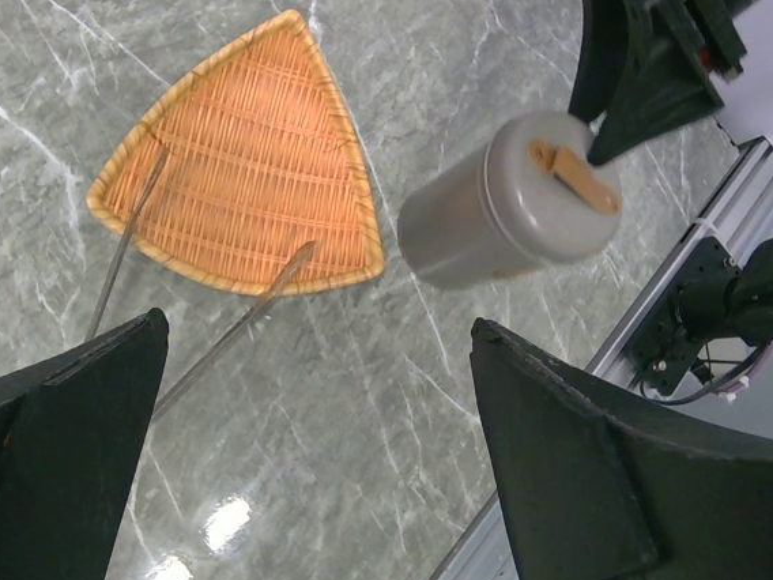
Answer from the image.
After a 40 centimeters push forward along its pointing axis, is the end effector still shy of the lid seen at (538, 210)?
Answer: no
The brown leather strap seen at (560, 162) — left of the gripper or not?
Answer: no
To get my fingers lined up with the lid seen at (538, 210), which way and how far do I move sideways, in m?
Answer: It comes to 0.131 meters right.
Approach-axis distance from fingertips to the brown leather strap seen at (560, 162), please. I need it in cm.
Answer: Still 19.2 centimeters.
